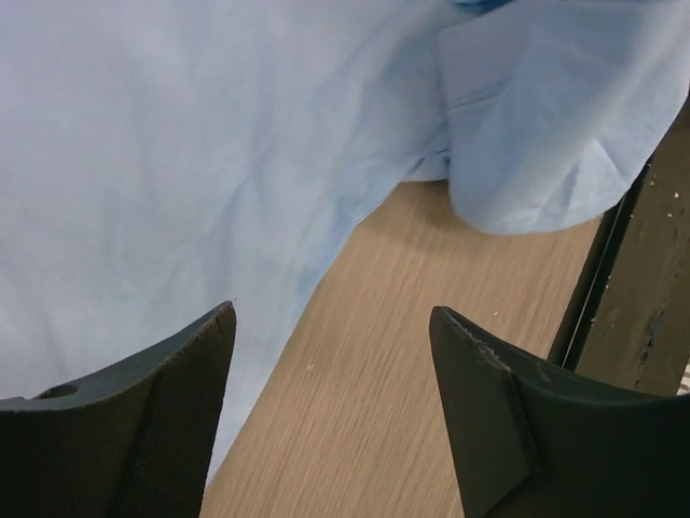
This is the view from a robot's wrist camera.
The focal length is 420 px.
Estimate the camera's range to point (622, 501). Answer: 5.6 centimeters
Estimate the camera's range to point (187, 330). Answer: 11.9 centimeters
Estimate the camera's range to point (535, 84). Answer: 22.1 centimeters
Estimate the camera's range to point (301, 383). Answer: 28.4 centimeters
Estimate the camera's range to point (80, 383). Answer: 8.2 centimeters
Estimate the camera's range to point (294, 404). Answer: 28.3 centimeters
